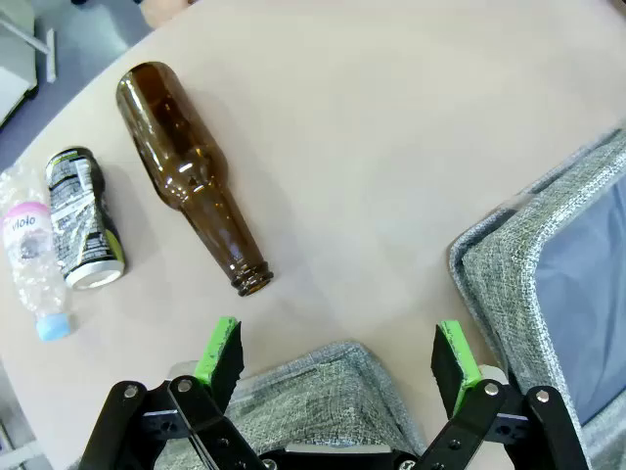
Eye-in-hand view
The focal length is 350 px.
Depth of pixel 260,314 from the viewer in millimetres? 248 mm
please estimate depth for pixel 251,404
[millimetres] 229 mm
What margin of depth does pixel 405,397 have over pixel 518,415 in millimetres? 142 mm
Depth reading at pixel 173,413 in millimetres? 92 mm
Tell me how far it is between pixel 173,413 and pixel 260,314. [millimetres] 156 mm
Camera distance of pixel 462,395 in millimetres? 100 mm
